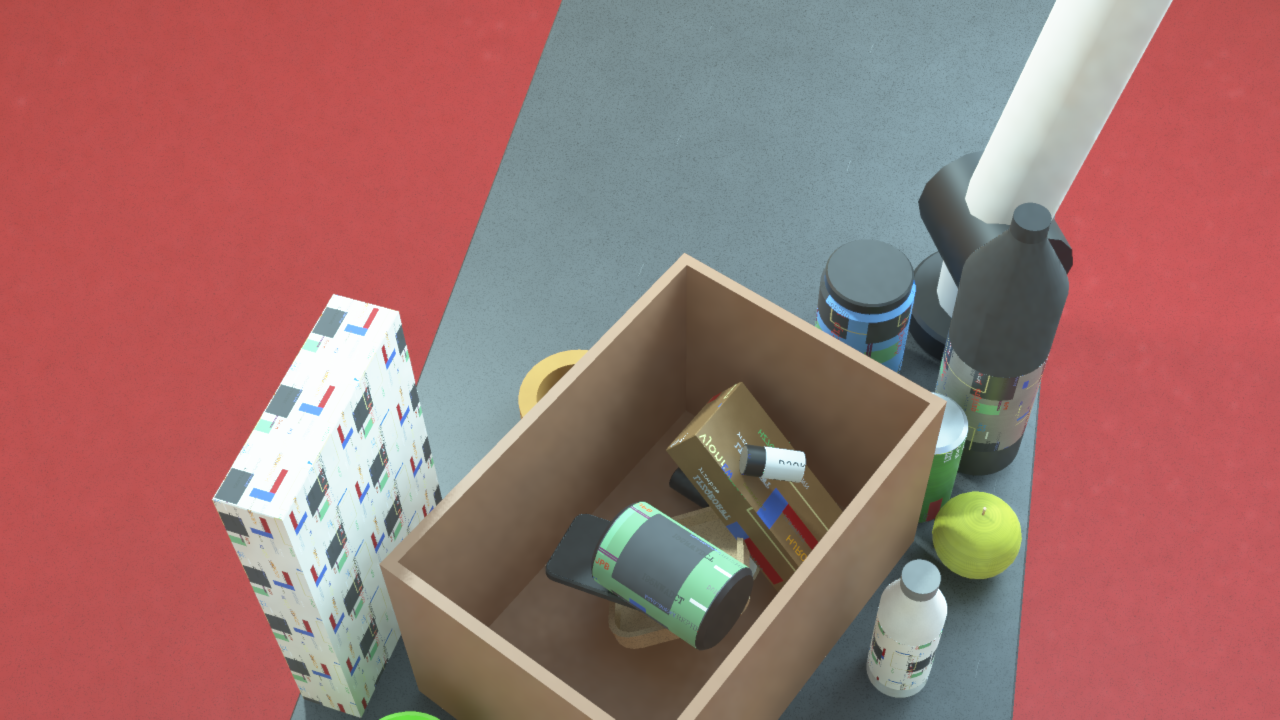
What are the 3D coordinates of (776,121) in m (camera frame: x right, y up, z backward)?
(0.152, 0.266, -1.733)

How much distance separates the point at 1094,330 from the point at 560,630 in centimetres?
160.1

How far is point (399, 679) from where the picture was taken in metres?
1.338

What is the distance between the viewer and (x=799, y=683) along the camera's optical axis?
4.289ft

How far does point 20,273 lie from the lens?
2.810m

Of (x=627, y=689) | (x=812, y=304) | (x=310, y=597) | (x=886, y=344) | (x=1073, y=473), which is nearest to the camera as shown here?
(x=310, y=597)

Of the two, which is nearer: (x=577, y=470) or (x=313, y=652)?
(x=313, y=652)

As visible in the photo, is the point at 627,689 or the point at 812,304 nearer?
the point at 627,689

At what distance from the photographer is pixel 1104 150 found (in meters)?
2.937

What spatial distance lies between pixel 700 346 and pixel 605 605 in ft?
0.807

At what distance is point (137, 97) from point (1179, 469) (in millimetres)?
2075

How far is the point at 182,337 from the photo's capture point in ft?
8.903

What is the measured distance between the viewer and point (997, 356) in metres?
1.304

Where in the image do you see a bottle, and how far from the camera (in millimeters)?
(907, 631), 1226 millimeters

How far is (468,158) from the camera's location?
9.709 ft

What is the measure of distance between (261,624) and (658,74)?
44.02 inches

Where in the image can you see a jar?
(868, 299)

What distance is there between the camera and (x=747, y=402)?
4.390 feet

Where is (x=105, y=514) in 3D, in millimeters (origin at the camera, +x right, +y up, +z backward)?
(-861, -249, -2500)
